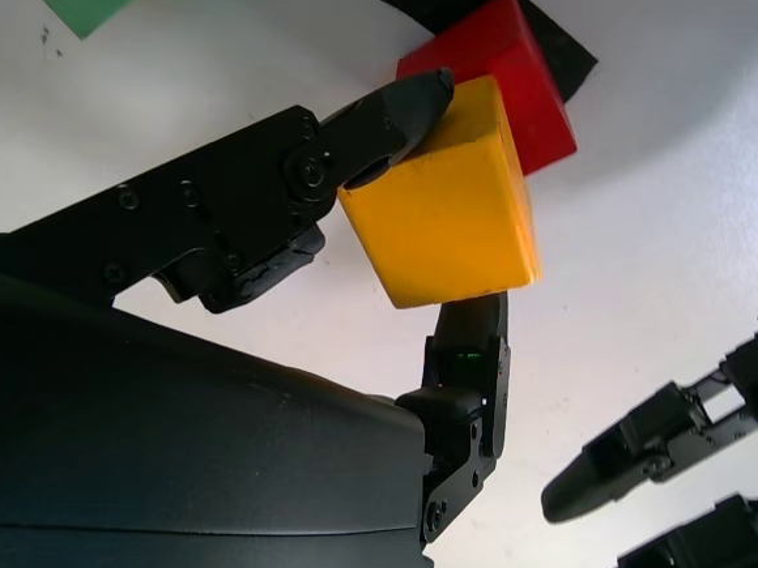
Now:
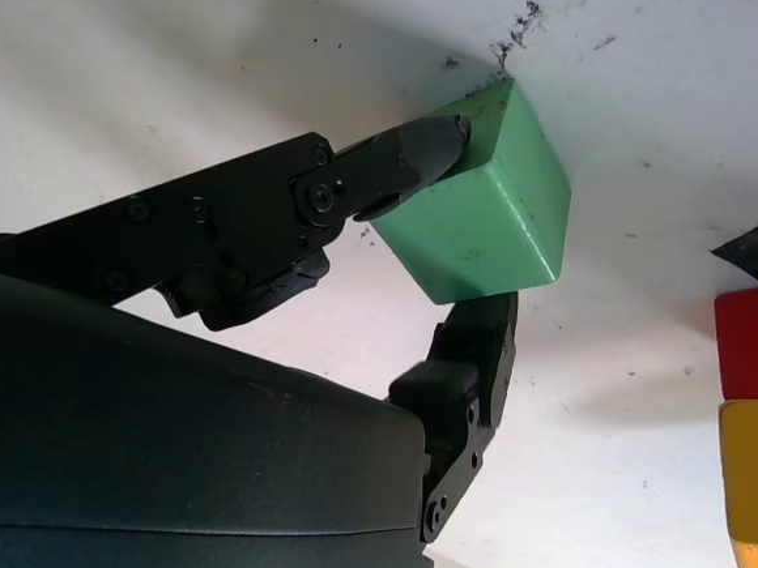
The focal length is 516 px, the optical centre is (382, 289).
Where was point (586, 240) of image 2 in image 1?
[273, 8]
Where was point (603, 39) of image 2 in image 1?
out of view
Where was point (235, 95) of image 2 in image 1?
out of view
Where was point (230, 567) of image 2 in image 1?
on the gripper
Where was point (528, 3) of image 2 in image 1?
out of view
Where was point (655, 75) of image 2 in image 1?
out of view
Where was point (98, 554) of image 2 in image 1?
on the gripper
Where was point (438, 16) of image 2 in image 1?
out of view
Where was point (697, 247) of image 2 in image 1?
out of view
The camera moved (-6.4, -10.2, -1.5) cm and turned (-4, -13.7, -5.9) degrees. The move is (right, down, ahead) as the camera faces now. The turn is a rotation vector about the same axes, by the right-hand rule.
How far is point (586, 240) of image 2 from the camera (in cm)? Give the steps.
Match in image 1: (273, 8)
Lens distortion: small
With the camera's turn undone = (273, 8) rotated by (4, 13.7, 5.9) degrees = (428, -40)
Shift in y = -40 − 240 = -280 px
Pixels from centre = -40 − 289 = -329 px
Depth = (focal length × move down − pixels from centre × move ahead) / shift = (516 × (-10.2) − (-329) × (-1.5)) / (-280) = (-5263.2 − 493.5) / (-280) = -5756.7 / (-280) = 20.6 cm
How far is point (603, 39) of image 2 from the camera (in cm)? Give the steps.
Match in image 1: out of view, so can't triangulate
Estimated depth ≈ 14.8 cm
